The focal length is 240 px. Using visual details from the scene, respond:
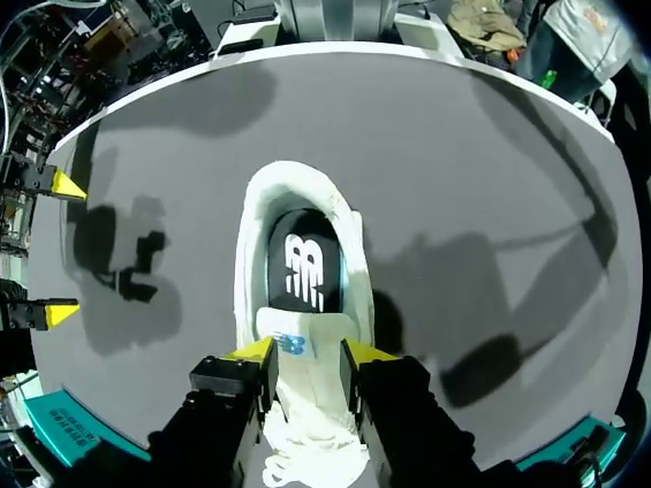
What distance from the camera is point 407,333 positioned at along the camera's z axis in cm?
21.2

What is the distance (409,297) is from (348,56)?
0.326 metres

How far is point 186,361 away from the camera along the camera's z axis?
0.717 feet

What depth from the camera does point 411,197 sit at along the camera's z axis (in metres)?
0.233

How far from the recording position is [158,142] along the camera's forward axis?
10.55 inches

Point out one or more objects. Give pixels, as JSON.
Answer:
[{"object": "shoe tongue", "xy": [294, 345]}, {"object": "black insole", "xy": [303, 272]}]

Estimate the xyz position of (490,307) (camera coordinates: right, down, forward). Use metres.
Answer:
(0.175, 0.066, 0.210)

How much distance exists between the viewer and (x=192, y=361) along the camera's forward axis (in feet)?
0.717

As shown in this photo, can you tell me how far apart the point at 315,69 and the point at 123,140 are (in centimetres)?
33.1

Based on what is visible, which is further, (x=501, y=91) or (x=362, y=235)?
(x=501, y=91)

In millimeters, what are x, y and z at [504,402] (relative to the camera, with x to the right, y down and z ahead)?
(220, 190, 188)

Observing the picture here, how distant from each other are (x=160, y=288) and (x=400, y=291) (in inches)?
10.30

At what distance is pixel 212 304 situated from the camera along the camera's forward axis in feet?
0.746

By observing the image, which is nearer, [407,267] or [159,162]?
[407,267]

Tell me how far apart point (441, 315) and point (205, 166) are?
1.000 feet

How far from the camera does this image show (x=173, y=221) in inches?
9.63

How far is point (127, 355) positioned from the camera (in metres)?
0.222
